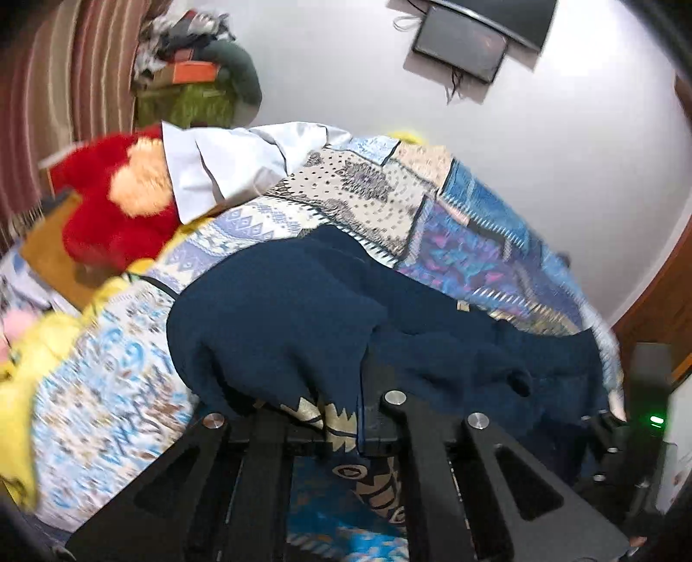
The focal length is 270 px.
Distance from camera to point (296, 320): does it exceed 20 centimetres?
nope

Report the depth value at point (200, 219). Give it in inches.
roughly 12.9 inches

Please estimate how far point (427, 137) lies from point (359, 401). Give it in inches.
roughly 53.5 inches

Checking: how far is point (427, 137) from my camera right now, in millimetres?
roughly 1146 millimetres

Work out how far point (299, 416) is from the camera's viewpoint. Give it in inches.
roughly 2.9 inches

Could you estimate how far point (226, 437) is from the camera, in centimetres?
roughly 6.2 centimetres

